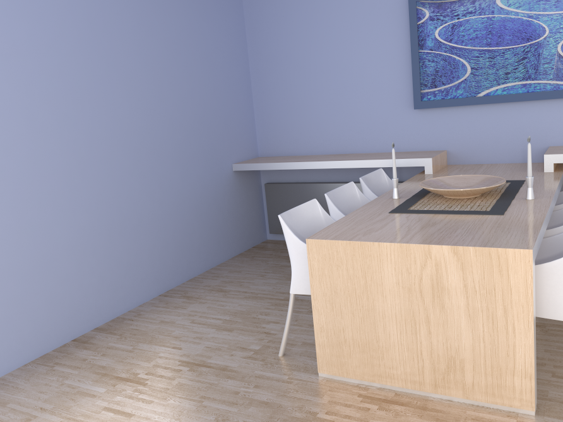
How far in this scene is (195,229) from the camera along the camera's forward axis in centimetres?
467

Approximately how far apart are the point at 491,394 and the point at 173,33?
3.43m

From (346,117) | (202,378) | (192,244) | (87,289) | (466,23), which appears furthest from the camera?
(346,117)

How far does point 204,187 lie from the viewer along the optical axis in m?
4.76

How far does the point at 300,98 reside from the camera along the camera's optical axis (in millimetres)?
5136

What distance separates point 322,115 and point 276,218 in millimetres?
1104

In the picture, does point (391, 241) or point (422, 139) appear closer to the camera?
point (391, 241)

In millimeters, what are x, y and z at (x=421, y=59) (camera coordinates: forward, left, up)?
(4455, -1118, 1212)

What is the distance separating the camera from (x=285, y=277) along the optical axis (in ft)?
14.5

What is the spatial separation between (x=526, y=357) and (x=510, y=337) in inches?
4.0

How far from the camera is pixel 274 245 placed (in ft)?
17.7

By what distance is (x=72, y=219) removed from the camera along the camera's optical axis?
3585 mm

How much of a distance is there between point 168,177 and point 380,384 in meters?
2.42

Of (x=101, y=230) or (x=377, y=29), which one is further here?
(x=377, y=29)

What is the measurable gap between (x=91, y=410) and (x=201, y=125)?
2.61 m

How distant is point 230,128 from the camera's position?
5.07 metres

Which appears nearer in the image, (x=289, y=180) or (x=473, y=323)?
(x=473, y=323)

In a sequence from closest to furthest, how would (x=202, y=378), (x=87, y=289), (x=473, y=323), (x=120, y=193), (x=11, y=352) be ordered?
(x=473, y=323)
(x=202, y=378)
(x=11, y=352)
(x=87, y=289)
(x=120, y=193)

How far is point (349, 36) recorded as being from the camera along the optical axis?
15.7 ft

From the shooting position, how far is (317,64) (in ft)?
16.3

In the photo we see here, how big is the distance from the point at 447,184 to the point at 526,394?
148cm

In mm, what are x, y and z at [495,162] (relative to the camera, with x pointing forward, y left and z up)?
(4422, -1690, 385)

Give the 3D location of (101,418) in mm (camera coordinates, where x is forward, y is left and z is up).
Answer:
(2651, 847, -976)
